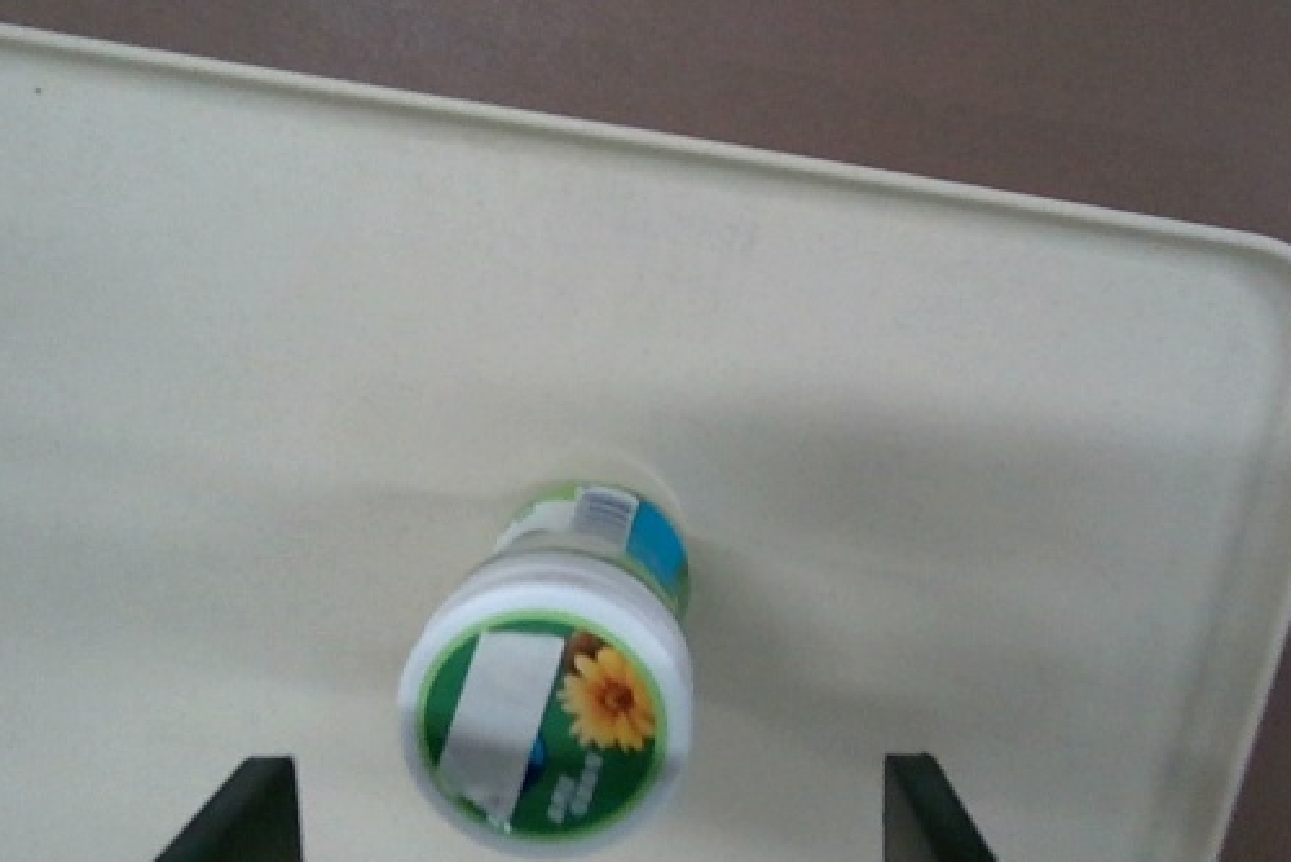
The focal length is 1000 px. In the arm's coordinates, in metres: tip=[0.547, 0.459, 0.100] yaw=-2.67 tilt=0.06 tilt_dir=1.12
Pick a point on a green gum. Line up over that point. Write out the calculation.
Green gum: pixel (549, 692)
Spot straight below the gripper: (610, 700)
Gap right in the picture ≈ -0.010 m
Gap up in the picture ≈ 0.002 m
Picture right, in the arm's axes = (cos(yaw), sin(yaw)) = (cos(-2.67), sin(-2.67)) = (-0.891, -0.454)
Picture up, in the arm's axes = (-sin(yaw), cos(yaw)) = (0.454, -0.891)
Move = gap right × picture right + gap up × picture up = -0.010 × (-0.891, -0.454) + 0.002 × (0.454, -0.891) = (0.010, 0.003) m
New position = tip + move = (0.547, 0.459) + (0.010, 0.003) = (0.557, 0.462) m
Length of the move = √(0.010² + 0.003²) = 0.010 m
Already lined up (within 0.02 m)? 0.010 < 0.02, so yes
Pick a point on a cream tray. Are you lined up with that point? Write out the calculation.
Cream tray: pixel (133, 317)
Spot straight below the gripper: (610, 700)
Gap right in the picture ≈ -0.129 m
Gap up in the picture ≈ 0.066 m
Picture right, in the arm's axes = (cos(yaw), sin(yaw)) = (cos(-2.67), sin(-2.67)) = (-0.891, -0.454)
Picture up, in the arm's axes = (-sin(yaw), cos(yaw)) = (0.454, -0.891)
Move = gap right × picture right + gap up × picture up = -0.129 × (-0.891, -0.454) + 0.066 × (0.454, -0.891) = (0.145, 0.000) m
New position = tip + move = (0.547, 0.459) + (0.145, 0.000) = (0.692, 0.459) m
Length of the move = √(0.145² + 0.000²) = 0.145 m
Lined up (within 0.02 m)? 0.145 ≥ 0.02, so no
